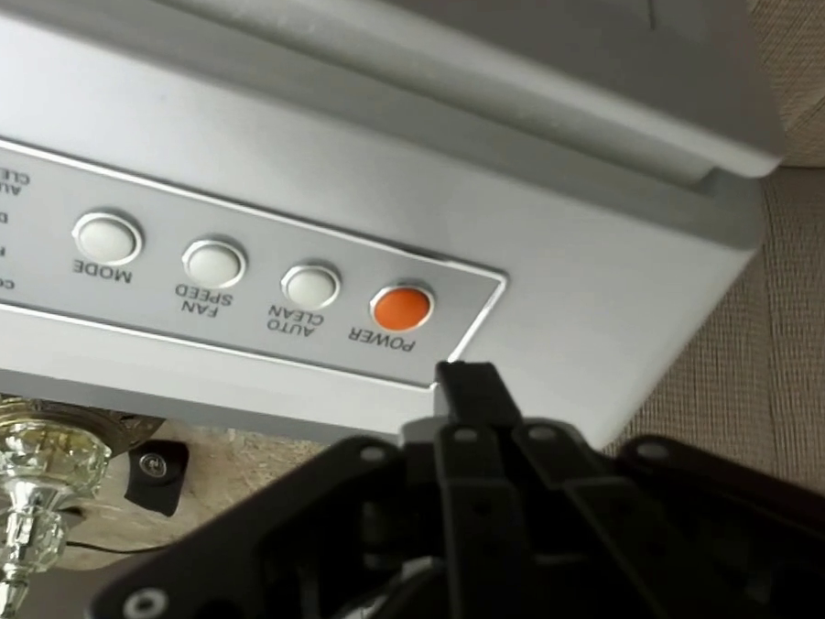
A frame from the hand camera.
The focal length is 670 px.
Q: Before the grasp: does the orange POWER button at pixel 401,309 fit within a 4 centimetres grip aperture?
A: yep
